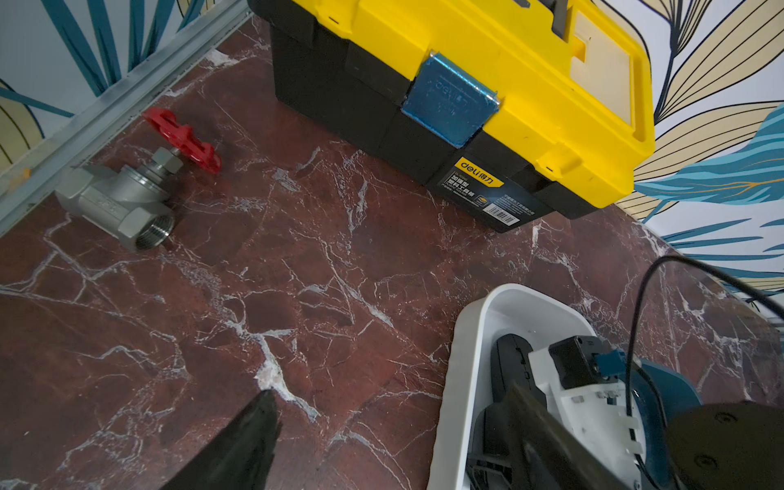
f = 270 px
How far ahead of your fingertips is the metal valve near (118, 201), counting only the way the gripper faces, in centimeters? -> 13.7 centimeters.
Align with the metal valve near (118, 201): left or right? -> Left.
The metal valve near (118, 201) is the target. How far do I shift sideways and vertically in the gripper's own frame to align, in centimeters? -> 20.7 centimeters to the left, then 2.1 centimeters up.
